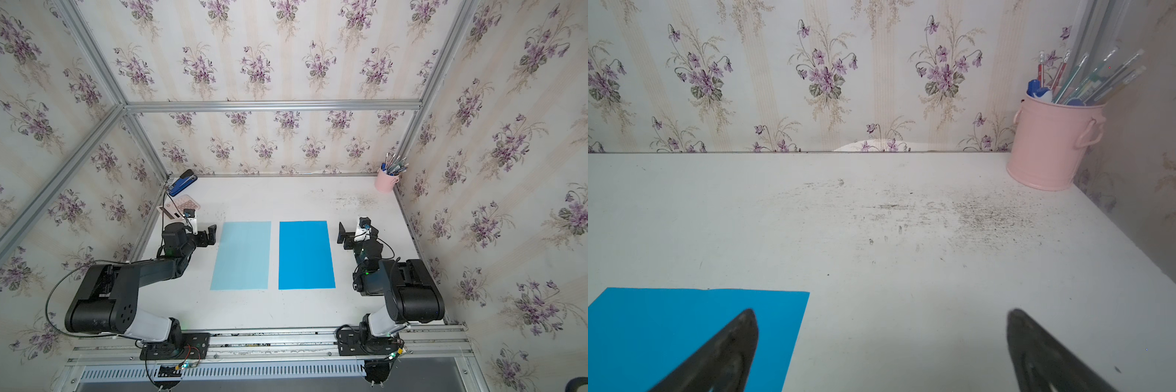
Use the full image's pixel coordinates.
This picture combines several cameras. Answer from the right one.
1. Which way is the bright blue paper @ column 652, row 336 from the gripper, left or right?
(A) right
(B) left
(B)
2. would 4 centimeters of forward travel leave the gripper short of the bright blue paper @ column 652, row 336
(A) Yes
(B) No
(A)
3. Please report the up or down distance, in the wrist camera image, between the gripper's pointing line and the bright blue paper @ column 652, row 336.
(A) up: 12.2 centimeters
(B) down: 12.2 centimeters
(B)
